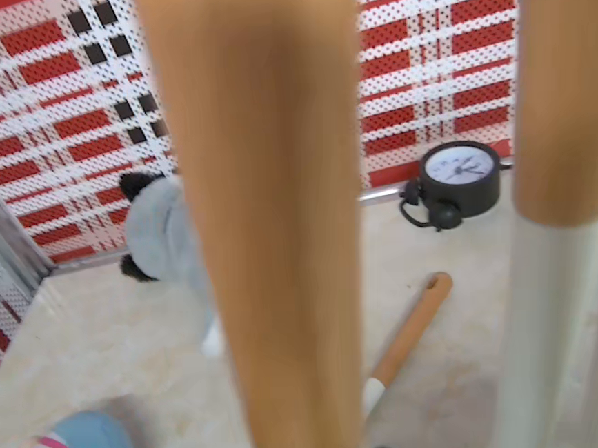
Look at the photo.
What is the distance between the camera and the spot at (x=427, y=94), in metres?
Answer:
Approximately 0.567 metres.
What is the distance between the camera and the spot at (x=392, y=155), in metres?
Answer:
Approximately 0.619 metres.
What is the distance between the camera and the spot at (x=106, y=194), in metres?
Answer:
Approximately 0.617 metres.
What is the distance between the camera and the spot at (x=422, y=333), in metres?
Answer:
Approximately 0.421 metres.
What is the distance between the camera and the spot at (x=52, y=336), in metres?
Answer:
Approximately 0.541 metres.
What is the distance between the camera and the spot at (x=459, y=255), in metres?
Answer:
Approximately 0.483 metres.
